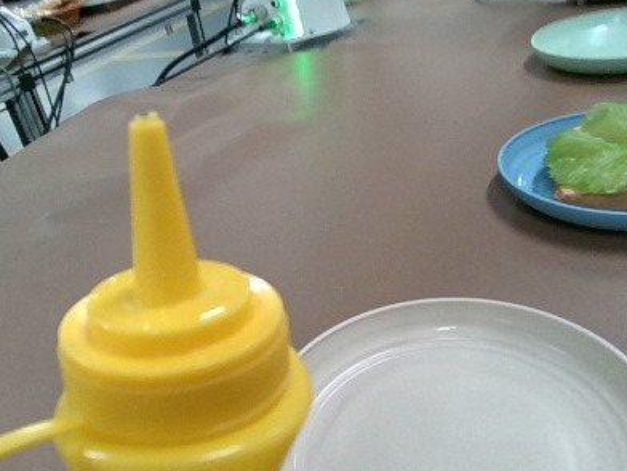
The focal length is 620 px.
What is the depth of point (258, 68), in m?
1.027
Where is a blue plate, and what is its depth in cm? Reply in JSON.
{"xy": [520, 157], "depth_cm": 54.3}
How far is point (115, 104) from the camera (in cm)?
101.0
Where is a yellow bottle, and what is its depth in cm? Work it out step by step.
Pixel: (186, 382)
Edge pixels: (59, 356), (292, 438)
Size in pixels = √((292 − 59)² + (438 − 356)²) = 247 px
Real size ≈ 4.1 cm
Depth = focal length × real size ÷ size in pixels = 620 × 4.1 ÷ 247 = 10.3 cm
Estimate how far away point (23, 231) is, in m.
0.667
